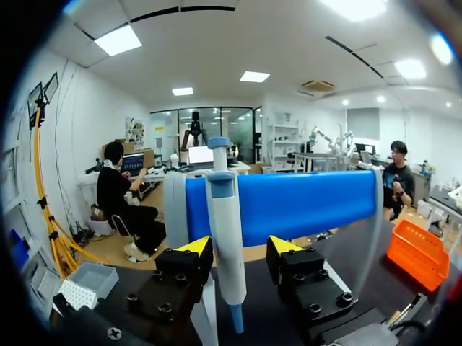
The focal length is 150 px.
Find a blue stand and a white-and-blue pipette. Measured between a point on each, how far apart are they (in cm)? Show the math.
Blue stand: at (303, 202), depth ≈ 14.7 cm
White-and-blue pipette: at (225, 238), depth ≈ 10.6 cm
Difference in the image plane ≈ 7.9 cm
Depth difference = 14.7 − 10.6 = 4.1 cm
Distance = √(difference in the image plane² + depth difference²) = √(7.9² + 4.1²) = 8.9 cm
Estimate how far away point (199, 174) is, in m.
1.536
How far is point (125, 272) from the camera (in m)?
0.263
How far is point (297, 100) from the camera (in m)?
4.285
